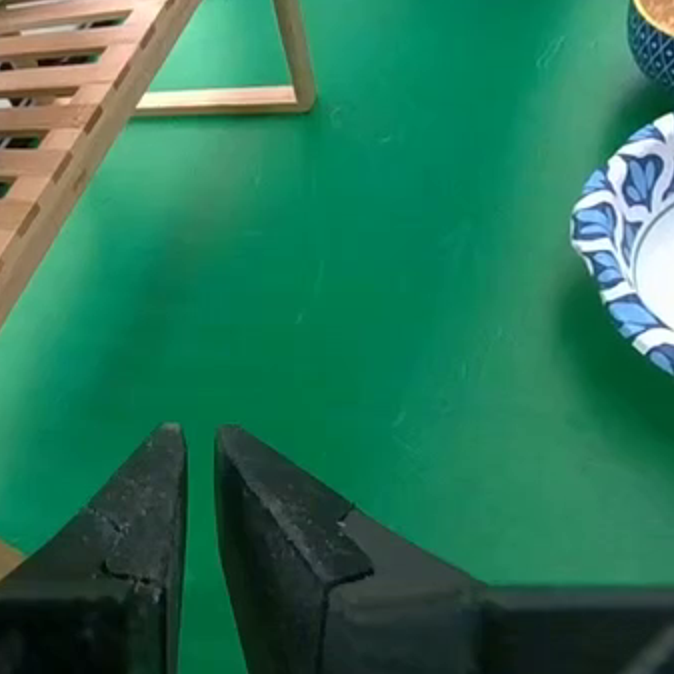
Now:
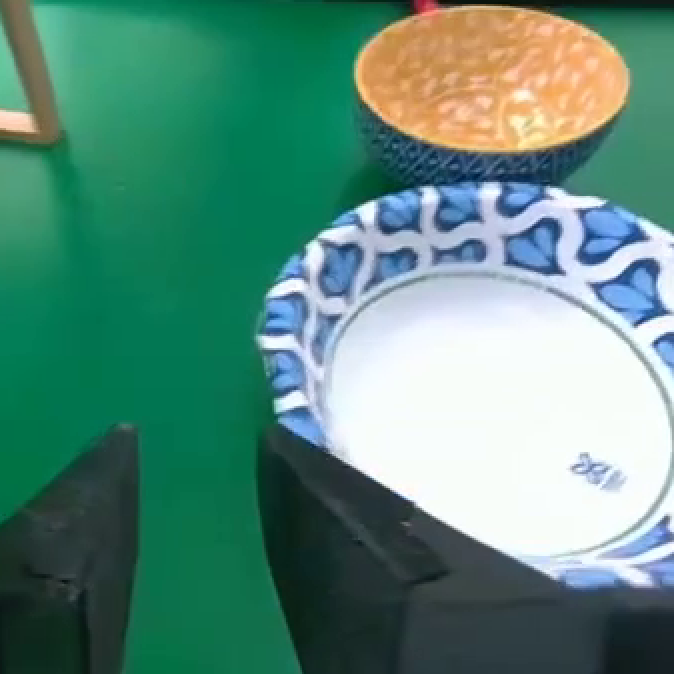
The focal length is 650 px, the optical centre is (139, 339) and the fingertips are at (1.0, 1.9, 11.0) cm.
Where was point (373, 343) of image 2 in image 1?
out of view
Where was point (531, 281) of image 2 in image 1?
out of view
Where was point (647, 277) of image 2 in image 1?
out of view
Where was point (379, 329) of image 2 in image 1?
out of view
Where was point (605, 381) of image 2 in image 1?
out of view
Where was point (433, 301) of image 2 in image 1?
out of view
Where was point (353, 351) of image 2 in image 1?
[656, 251]
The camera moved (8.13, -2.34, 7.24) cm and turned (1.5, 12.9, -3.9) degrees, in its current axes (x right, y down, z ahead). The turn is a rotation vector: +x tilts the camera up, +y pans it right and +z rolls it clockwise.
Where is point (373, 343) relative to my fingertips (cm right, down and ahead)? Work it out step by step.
Match in image 1: out of view, so can't triangulate
Depth ~ 28.5 cm
Right of the camera = (x - centre x) * depth / focal length = (373 - 139) * 28.5 / 650 = 10.3 cm
Down from the camera = (y - centre y) * depth / focal length = (343 - 339) * 28.5 / 650 = 0.2 cm
From the fingertips = (right, down, depth) - fingertips = (10.3, 0.2, 28.5) - (1.0, 1.9, 11.0) = (9.3, -1.7, 17.5) cm
Would closing now pinch that exact spot? no
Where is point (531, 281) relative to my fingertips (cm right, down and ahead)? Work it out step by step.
Match in image 1: out of view, so can't triangulate
Depth ~ 28.5 cm
Right of the camera = (x - centre x) * depth / focal length = (531 - 139) * 28.5 / 650 = 17.2 cm
Down from the camera = (y - centre y) * depth / focal length = (281 - 339) * 28.5 / 650 = -2.5 cm
From the fingertips = (right, down, depth) - fingertips = (17.2, -2.5, 28.5) - (1.0, 1.9, 11.0) = (16.2, -4.4, 17.5) cm
Would closing now pinch that exact spot? no
